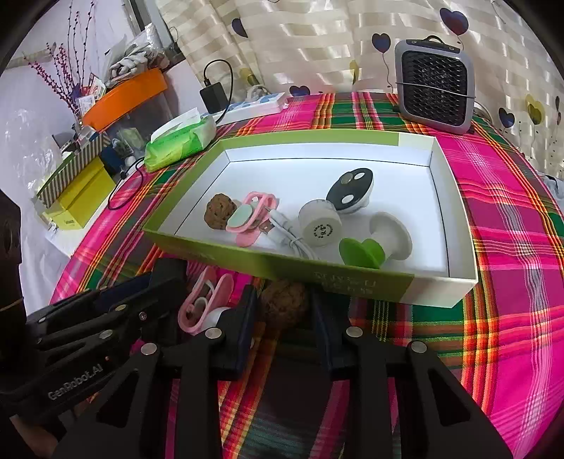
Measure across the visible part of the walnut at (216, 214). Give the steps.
Physical size ≈ 3.0 cm
Edge pixels: (210, 227), (227, 196)
Size in the image = sqrt((227 - 210)^2 + (227 - 196)^2) = 35 px
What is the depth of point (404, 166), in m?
0.181
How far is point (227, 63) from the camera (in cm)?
34.2
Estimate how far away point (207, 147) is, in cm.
33.6
